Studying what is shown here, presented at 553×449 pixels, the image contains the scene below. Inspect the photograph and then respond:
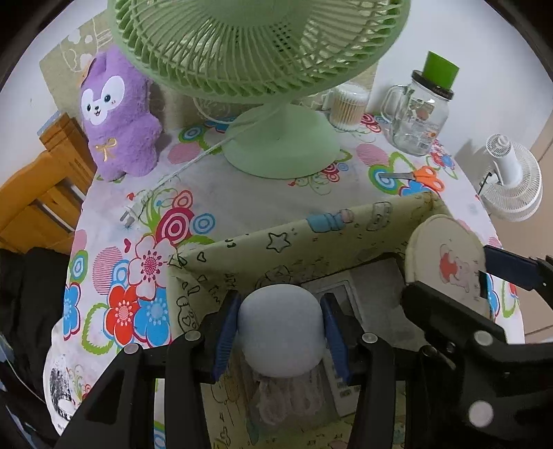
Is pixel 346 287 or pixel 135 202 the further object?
pixel 135 202

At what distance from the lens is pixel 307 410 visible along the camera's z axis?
4.98 inches

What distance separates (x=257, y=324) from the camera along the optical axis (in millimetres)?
101

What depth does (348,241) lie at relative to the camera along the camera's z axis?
0.132 metres

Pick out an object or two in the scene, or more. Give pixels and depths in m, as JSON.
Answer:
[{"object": "pale green fabric box", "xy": [311, 238], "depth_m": 0.117}, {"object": "purple plush", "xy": [118, 117], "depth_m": 0.182}, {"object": "cream case", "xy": [448, 263], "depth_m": 0.086}]

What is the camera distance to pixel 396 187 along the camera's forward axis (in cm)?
25.6

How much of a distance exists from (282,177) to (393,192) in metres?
0.150

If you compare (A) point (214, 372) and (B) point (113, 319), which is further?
(B) point (113, 319)

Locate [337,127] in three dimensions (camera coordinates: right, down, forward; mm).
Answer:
(99, -192, 312)

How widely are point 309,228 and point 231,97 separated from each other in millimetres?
134

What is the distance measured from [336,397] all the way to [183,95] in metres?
0.435

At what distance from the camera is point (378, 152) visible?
0.940ft

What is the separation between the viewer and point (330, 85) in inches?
5.60

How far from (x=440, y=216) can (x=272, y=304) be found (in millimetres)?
109

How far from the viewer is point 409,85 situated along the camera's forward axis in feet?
0.695

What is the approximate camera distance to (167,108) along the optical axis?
0.907 feet

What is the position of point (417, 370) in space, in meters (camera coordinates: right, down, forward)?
(0.052, 0.048, 0.055)

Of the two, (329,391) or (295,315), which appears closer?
(295,315)
